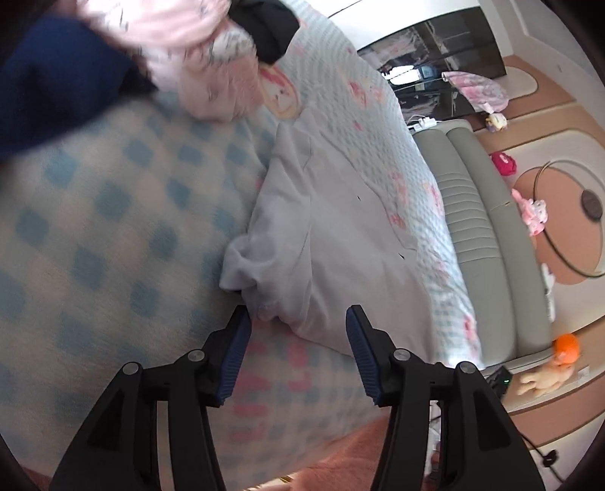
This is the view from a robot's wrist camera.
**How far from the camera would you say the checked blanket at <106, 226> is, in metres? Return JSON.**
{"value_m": 0.065}

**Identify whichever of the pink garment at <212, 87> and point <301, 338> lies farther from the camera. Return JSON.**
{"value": "point <301, 338>"}

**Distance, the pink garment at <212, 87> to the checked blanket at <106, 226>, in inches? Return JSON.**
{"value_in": 3.8}

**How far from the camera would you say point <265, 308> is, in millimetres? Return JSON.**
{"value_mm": 108}

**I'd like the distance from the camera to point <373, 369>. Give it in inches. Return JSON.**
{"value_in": 3.0}

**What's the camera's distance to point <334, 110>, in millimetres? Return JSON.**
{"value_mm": 389}

